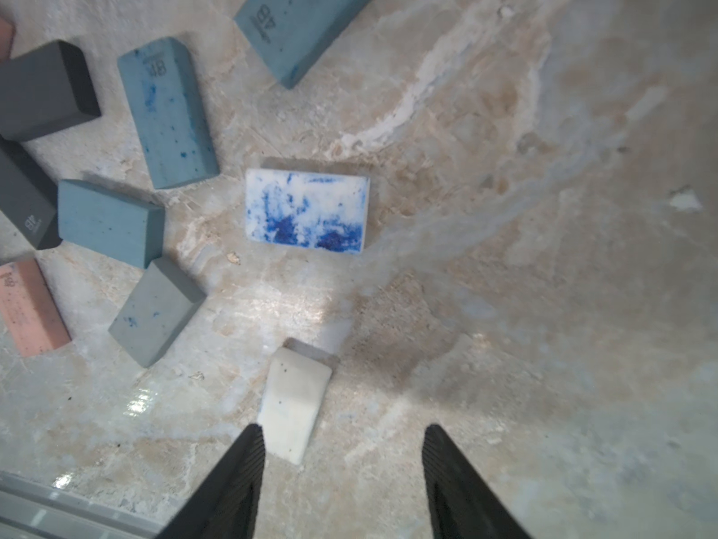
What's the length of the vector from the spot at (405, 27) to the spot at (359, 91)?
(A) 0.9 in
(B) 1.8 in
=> A
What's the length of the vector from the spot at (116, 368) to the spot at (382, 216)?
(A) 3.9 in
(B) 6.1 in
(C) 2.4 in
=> B
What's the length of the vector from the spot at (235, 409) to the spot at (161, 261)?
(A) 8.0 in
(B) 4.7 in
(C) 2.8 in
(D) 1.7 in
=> C
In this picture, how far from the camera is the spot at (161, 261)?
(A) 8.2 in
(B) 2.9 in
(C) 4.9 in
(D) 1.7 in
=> C
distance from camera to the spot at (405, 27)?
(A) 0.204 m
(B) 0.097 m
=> B
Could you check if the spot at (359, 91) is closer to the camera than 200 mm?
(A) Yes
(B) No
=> A
